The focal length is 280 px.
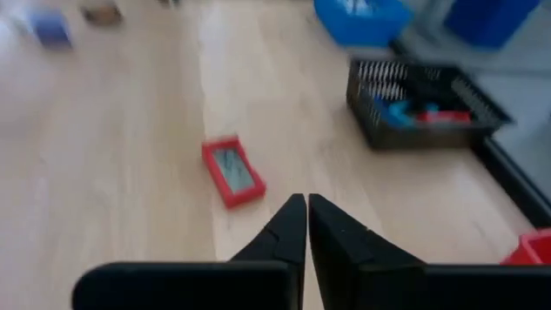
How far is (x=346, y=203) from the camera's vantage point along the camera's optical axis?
251mm

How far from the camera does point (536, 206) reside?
0.27m

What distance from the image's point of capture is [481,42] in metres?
2.54

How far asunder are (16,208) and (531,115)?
2690mm

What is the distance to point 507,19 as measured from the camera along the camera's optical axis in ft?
7.80

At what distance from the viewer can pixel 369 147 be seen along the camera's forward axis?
0.986 ft

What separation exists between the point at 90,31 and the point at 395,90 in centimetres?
38.5

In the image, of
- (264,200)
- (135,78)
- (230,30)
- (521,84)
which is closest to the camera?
(264,200)

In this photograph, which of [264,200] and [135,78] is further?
[135,78]

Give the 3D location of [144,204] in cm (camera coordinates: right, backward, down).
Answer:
(-10.2, -22.0, 3.8)

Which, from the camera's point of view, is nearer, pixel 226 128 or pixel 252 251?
pixel 252 251

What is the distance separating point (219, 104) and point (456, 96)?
0.929ft

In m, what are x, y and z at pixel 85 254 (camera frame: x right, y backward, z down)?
(-0.128, -0.190, 0.067)

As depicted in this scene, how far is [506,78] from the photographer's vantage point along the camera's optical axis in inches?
89.08

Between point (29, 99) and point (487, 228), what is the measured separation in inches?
17.62

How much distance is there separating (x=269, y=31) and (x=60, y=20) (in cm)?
25.7

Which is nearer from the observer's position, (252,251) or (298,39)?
(252,251)

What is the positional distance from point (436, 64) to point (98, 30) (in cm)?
42.3

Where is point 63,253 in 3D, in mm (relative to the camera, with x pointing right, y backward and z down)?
(-142, -188, 66)

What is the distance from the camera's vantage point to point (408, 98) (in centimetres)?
34.2

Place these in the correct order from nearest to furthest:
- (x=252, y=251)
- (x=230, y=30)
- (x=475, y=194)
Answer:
(x=252, y=251) < (x=475, y=194) < (x=230, y=30)

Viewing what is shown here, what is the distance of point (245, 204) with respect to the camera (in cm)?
23.4

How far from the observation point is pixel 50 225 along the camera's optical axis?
19.9 centimetres
